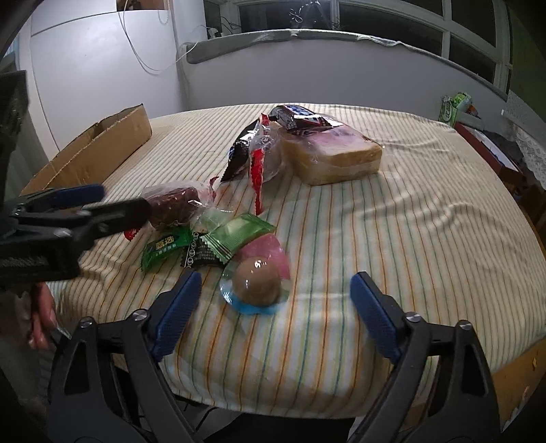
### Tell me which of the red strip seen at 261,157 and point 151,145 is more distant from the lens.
point 151,145

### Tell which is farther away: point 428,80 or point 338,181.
point 428,80

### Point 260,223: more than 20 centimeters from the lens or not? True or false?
false

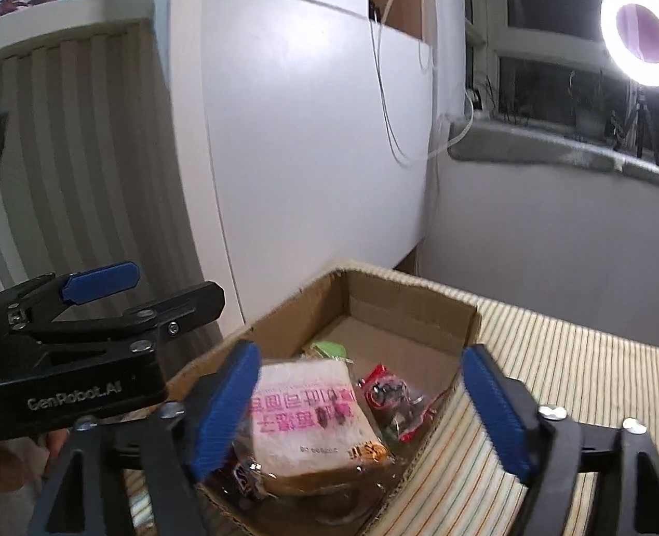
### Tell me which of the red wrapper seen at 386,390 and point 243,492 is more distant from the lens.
the red wrapper seen at 386,390

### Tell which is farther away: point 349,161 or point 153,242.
point 349,161

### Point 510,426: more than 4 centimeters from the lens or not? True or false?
true

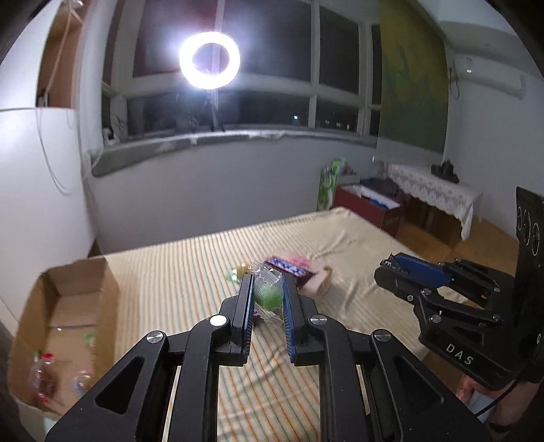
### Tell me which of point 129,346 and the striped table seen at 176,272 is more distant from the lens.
the striped table seen at 176,272

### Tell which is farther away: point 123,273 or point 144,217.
point 144,217

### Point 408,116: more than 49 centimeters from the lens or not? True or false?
true

